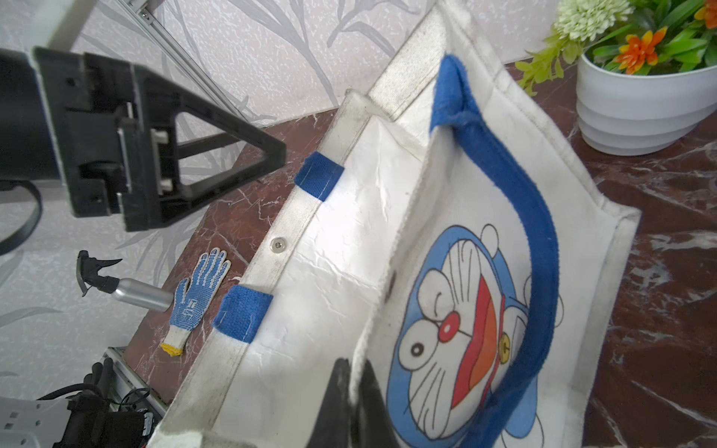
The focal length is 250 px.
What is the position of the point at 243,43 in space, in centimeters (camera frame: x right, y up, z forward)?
(-27.8, 44.3, 65.5)

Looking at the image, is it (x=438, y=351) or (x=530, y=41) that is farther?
(x=530, y=41)

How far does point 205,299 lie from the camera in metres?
0.546

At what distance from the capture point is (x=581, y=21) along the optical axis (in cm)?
24.8

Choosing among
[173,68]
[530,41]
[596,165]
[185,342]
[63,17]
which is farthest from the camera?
[173,68]

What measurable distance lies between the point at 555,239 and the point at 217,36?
0.837 metres

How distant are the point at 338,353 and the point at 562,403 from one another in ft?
0.629

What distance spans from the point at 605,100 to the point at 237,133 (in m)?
0.357

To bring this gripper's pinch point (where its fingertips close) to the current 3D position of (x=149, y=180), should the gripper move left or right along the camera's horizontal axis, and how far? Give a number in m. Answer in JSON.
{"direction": "left", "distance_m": 0.090}

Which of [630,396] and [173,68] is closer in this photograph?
[630,396]

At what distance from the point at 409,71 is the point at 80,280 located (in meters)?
0.684

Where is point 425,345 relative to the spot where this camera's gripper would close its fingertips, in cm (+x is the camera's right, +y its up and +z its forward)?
(3.5, -0.1, 2.2)

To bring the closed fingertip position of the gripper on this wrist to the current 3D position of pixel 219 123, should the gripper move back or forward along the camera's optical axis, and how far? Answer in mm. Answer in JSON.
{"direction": "forward", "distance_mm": 33}

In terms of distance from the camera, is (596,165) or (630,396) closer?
(630,396)

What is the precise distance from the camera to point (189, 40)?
0.699 metres

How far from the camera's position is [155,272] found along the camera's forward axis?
28.63 inches

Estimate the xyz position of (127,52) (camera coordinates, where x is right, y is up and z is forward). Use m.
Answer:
(-0.574, 0.420, 0.649)

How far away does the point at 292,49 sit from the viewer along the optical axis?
24.60 inches

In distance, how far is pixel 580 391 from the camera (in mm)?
222

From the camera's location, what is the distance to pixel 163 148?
11.6cm

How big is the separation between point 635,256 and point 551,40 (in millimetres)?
232

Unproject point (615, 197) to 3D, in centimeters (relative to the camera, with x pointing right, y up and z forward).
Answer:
(30.7, 3.1, 29.0)

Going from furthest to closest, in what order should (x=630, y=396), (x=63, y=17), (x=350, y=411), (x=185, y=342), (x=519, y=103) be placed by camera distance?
(x=185, y=342) > (x=630, y=396) > (x=519, y=103) > (x=63, y=17) > (x=350, y=411)

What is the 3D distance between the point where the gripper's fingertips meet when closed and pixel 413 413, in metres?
0.042

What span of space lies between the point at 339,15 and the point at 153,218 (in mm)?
583

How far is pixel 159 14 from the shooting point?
2.161 feet

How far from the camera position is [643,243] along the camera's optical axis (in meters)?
0.259
